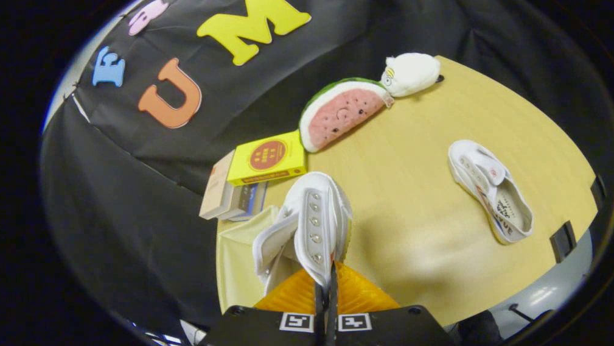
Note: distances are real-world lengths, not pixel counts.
The Euclidean distance from the spot at pixel [295, 63] to the spot at pixel [432, 61] measures 49.3 centimeters.
Taking the spot at pixel [302, 243] as the reference, the spot at pixel [367, 108] is farther away by 38.8 centimeters.
Straight-line distance, the spot at pixel [414, 302] to the spot at pixel [367, 108]: 55.0 centimeters.
The real-world distance between the spot at pixel [374, 309] and the spot at pixel [302, 243] is approximately 6.8 centimeters.
The spot at pixel [414, 302] lies at roughly 22.1 centimeters from the camera.
Relative to the camera, the spot at pixel [432, 61] sits at a depth of 38.7 centimeters.
